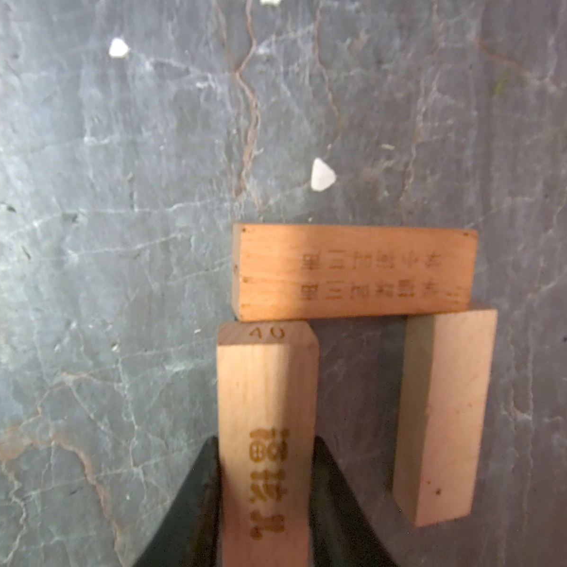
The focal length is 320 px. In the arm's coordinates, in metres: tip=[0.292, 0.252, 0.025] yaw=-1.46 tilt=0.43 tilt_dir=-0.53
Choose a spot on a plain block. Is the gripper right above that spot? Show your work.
Plain block: pixel (441, 417)
Going straight down, the gripper lands at: (262, 459)
Gap right in the picture ≈ 0.063 m
Gap up in the picture ≈ 0.004 m
Picture right, in the arm's axes = (cos(yaw), sin(yaw)) = (cos(-1.46), sin(-1.46)) = (0.111, -0.994)
Picture up, in the arm's axes = (-sin(yaw), cos(yaw)) = (0.994, 0.111)
Move = gap right * picture right + gap up * picture up = 0.063 * (0.111, -0.994) + 0.004 * (0.994, 0.111) = (0.011, -0.062) m
Goal = tip + move = (0.292, 0.252) + (0.011, -0.062) = (0.303, 0.190) m
Distance to move = sqrt(0.011^2 + (-0.062)^2) = 0.063 m
Lined up (within 0.02 m)? 0.063 >= 0.02, so no
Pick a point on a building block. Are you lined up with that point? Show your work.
Building block: pixel (265, 387)
Going straight down, the gripper lands at: (262, 459)
Gap right in the picture ≈ -0.004 m
Gap up in the picture ≈ 0.028 m
Picture right, in the arm's axes = (cos(yaw), sin(yaw)) = (cos(-1.46), sin(-1.46)) = (0.111, -0.994)
Picture up, in the arm's axes = (-sin(yaw), cos(yaw)) = (0.994, 0.111)
Move = gap right * picture right + gap up * picture up = -0.004 * (0.111, -0.994) + 0.028 * (0.994, 0.111) = (0.027, 0.007) m
Goal = tip + move = (0.292, 0.252) + (0.027, 0.007) = (0.319, 0.259) m
Distance to move = sqrt(0.027^2 + 0.007^2) = 0.028 m
Lined up (within 0.02 m)? 0.028 >= 0.02, so no
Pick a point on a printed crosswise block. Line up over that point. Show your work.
Printed crosswise block: pixel (352, 270)
Going straight down, the gripper lands at: (262, 459)
Gap right in the picture ≈ 0.026 m
Gap up in the picture ≈ 0.052 m
Picture right, in the arm's axes = (cos(yaw), sin(yaw)) = (cos(-1.46), sin(-1.46)) = (0.111, -0.994)
Picture up, in the arm's axes = (-sin(yaw), cos(yaw)) = (0.994, 0.111)
Move = gap right * picture right + gap up * picture up = 0.026 * (0.111, -0.994) + 0.052 * (0.994, 0.111) = (0.055, -0.020) m
Goal = tip + move = (0.292, 0.252) + (0.055, -0.020) = (0.347, 0.232) m
Distance to move = sqrt(0.055^2 + (-0.020)^2) = 0.059 m
Already lined up (within 0.02 m)? 0.059 >= 0.02, so no
